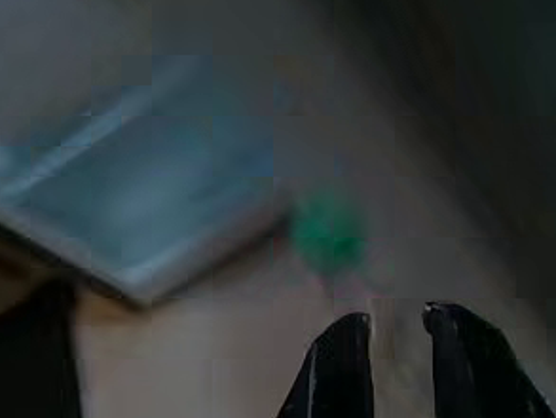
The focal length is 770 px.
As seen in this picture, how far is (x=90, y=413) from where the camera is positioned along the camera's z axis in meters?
1.094

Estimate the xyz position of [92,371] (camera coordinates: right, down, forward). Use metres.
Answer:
(-0.266, 0.233, 1.130)

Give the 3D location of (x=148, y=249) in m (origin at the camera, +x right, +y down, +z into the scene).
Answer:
(-0.163, 0.052, 0.995)

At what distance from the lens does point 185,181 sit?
3.056 ft

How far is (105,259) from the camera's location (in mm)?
992

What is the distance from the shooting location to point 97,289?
3.321ft

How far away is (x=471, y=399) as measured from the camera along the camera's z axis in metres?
0.082

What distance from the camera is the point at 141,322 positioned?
3.652 feet

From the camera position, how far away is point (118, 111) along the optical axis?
2.825 ft

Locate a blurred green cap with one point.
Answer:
(329, 236)

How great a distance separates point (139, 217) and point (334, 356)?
881 millimetres

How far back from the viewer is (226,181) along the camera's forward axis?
943mm
